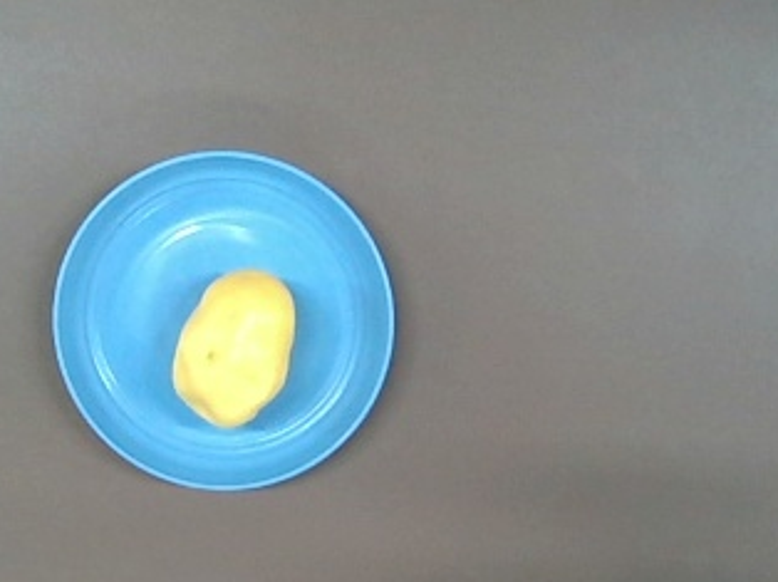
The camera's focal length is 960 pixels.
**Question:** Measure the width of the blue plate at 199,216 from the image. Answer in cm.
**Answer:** ~19.9 cm

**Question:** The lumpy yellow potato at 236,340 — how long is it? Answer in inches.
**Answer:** ~3.5 in

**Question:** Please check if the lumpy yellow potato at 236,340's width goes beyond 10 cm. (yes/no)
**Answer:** no

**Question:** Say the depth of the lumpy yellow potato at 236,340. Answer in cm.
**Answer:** ~53.5 cm

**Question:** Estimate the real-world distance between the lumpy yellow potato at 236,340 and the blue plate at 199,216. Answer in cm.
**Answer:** ~8.5 cm

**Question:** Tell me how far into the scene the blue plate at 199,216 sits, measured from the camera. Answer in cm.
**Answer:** ~56.7 cm

